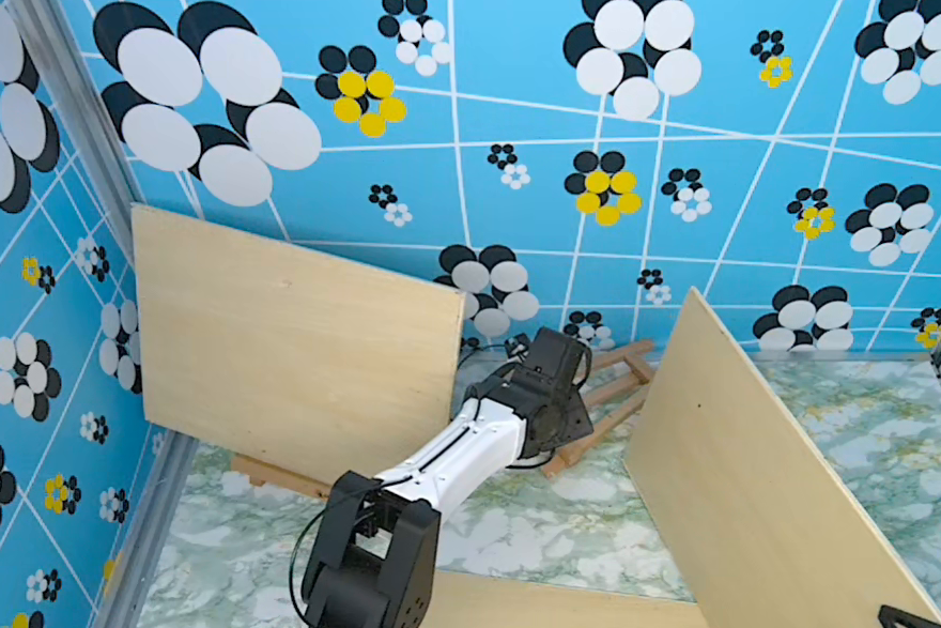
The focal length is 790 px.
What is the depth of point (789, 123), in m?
0.98
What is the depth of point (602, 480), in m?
1.08
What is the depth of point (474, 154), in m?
1.02
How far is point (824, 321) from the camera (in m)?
1.23
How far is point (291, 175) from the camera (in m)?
1.03
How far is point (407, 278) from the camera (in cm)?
86.6
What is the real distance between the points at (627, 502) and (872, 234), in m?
0.51
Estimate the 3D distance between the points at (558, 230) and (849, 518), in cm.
59.8
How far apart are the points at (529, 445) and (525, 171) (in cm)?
43.0
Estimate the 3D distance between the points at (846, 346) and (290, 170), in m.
0.88
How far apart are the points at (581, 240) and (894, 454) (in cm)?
53.6
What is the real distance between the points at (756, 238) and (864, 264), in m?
0.17
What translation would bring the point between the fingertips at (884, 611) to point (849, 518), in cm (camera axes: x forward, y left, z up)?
1.6, 2.4, 7.8
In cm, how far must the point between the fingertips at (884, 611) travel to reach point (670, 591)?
33.3
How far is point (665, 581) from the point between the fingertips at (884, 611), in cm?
34.3
